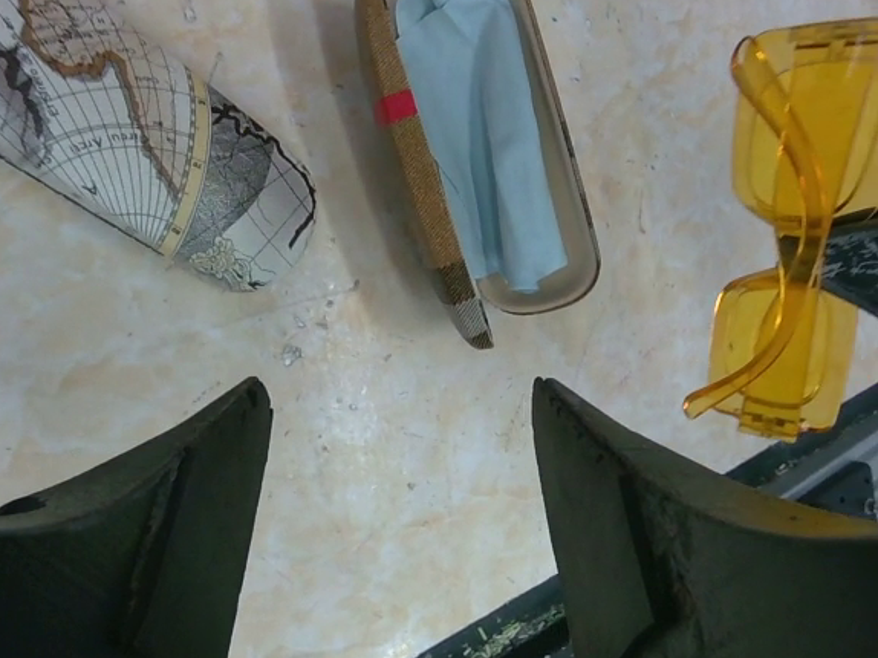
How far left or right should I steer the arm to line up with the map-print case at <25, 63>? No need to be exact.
11 centimeters to the left
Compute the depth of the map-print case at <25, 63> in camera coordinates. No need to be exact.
18 centimeters
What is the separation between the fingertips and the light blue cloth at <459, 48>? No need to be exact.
19 centimeters
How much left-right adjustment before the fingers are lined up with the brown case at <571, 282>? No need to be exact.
8 centimeters to the right
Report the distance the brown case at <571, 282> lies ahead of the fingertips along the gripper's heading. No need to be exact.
11 centimeters
